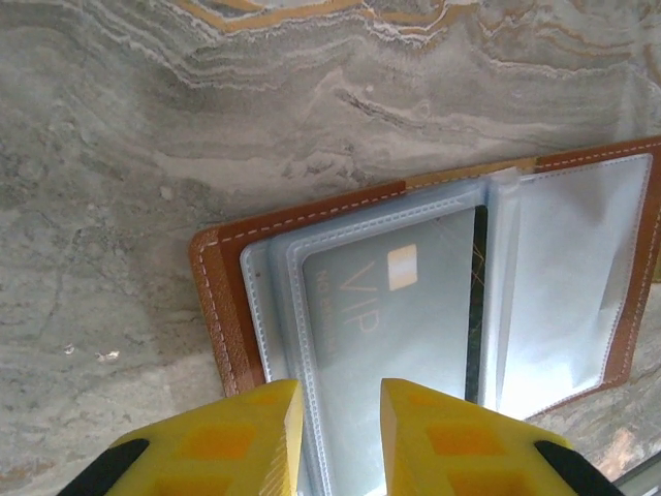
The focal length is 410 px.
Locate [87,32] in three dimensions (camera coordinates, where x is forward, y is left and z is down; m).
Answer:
(0.073, 0.045, -0.039)

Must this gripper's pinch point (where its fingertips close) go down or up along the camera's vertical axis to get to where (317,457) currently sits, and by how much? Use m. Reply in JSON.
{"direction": "down", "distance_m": 0.025}

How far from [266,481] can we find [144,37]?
0.263 ft

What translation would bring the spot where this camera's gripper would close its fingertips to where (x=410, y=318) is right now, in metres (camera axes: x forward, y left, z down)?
(0.021, -0.020, -0.015)

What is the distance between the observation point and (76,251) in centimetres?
8.5

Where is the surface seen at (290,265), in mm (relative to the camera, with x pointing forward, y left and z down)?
(96, 11, 4)

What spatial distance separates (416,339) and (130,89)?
0.09m

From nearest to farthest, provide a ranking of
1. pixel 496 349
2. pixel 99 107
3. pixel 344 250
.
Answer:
1. pixel 99 107
2. pixel 344 250
3. pixel 496 349

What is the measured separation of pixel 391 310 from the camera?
111 millimetres

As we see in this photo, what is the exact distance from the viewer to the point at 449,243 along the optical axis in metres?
0.11

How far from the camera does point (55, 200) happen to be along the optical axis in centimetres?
8.0

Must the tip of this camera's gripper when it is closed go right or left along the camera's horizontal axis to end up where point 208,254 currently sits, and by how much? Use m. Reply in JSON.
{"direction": "left", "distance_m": 0.030}

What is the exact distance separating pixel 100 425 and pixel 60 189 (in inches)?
2.33

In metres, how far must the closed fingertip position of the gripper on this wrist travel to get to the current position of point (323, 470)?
0.04

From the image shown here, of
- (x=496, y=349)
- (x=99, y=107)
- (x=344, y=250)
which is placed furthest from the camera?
(x=496, y=349)

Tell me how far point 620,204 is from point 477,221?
57 mm

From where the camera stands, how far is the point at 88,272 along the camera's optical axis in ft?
0.28

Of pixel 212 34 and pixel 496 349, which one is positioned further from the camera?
pixel 496 349

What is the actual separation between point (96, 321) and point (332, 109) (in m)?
0.07

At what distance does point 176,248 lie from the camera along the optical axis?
9.3 cm

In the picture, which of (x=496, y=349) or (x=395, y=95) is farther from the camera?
(x=496, y=349)

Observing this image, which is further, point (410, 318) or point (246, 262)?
point (410, 318)

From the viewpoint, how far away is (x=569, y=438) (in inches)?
8.00

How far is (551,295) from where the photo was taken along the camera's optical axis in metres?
0.13

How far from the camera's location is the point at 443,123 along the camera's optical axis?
0.361 ft

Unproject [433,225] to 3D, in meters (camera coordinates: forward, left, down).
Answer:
(0.107, -0.026, -0.006)

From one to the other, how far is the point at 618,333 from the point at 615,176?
0.07 metres
